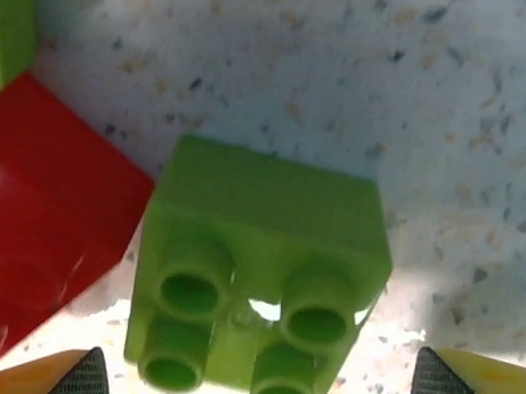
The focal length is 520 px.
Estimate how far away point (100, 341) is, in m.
0.107
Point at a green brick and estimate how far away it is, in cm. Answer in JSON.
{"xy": [266, 265], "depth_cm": 6.6}
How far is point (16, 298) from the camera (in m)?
0.076
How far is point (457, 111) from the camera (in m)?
0.072
